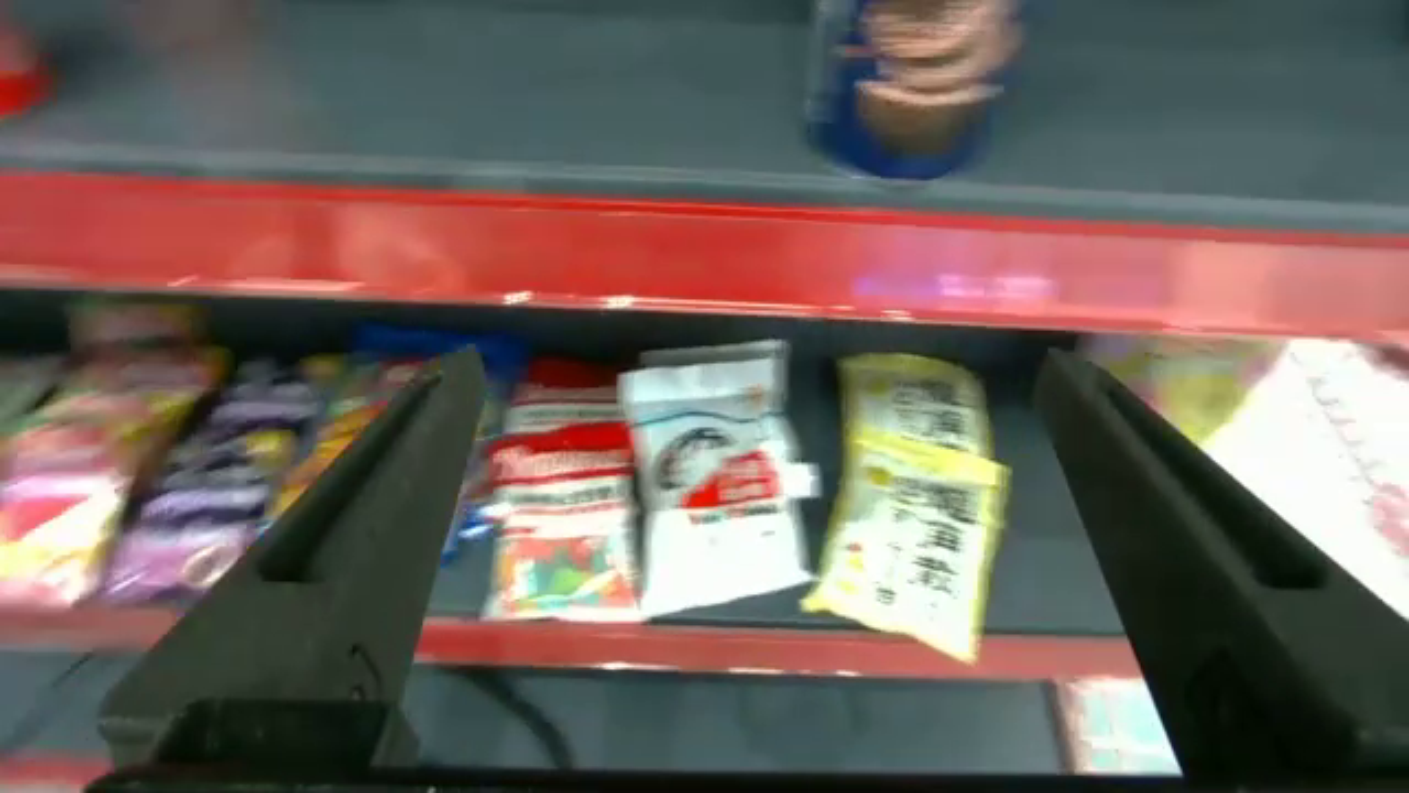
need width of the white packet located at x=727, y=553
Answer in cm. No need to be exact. 14 centimeters.
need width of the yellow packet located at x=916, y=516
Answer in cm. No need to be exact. 14 centimeters.
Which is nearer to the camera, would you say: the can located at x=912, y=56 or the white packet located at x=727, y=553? The can.
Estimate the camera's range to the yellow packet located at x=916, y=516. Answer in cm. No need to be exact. 63 centimeters.
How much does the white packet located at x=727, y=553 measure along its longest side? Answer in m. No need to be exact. 0.21 meters.
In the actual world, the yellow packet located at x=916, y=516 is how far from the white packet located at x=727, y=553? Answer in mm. 169 millimeters.
